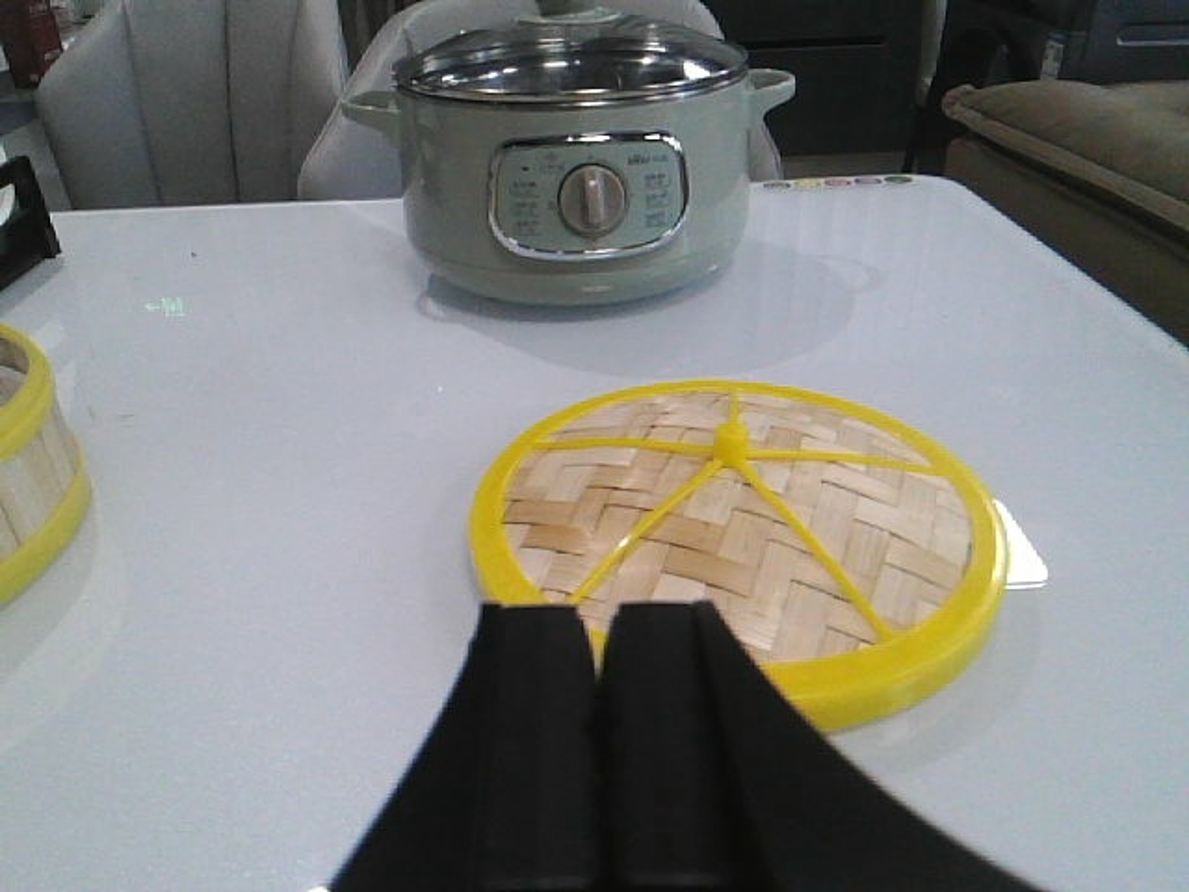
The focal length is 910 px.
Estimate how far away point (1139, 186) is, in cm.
116.4
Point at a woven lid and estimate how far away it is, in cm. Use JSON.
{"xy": [734, 539], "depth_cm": 34.2}
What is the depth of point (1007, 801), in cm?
28.4
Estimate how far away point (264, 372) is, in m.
0.551
